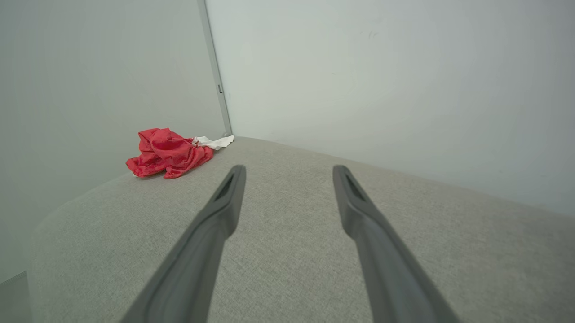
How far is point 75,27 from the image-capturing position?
58.1 centimetres

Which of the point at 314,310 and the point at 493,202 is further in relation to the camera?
the point at 493,202

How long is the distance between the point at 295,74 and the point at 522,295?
27.27 inches

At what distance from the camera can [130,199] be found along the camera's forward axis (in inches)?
15.42

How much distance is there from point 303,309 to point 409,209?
0.672 feet

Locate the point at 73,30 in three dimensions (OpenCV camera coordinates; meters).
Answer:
(-0.599, -0.364, 0.579)

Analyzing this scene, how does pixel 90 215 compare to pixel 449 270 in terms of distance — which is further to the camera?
pixel 90 215

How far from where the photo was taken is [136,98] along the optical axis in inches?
29.20

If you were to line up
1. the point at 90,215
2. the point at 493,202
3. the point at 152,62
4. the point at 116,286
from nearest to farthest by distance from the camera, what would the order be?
1. the point at 116,286
2. the point at 493,202
3. the point at 90,215
4. the point at 152,62

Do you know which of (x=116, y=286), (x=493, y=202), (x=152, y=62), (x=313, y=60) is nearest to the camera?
(x=116, y=286)

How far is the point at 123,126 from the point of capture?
728mm

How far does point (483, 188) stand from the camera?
49.0 cm

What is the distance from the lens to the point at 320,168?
443mm

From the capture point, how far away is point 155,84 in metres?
0.78

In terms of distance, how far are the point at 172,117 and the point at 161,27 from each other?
12.40 inches

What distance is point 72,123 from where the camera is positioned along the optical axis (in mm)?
621

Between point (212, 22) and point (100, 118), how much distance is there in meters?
0.55

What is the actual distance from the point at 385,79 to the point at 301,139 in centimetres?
34.6

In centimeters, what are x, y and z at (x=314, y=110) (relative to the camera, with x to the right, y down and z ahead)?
(9.3, -16.2, 71.9)

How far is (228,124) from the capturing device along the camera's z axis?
1060mm

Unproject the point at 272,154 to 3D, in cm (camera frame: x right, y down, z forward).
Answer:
(-3.2, -1.2, 52.6)

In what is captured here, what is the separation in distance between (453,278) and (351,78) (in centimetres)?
51.9

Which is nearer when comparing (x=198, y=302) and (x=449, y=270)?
(x=198, y=302)
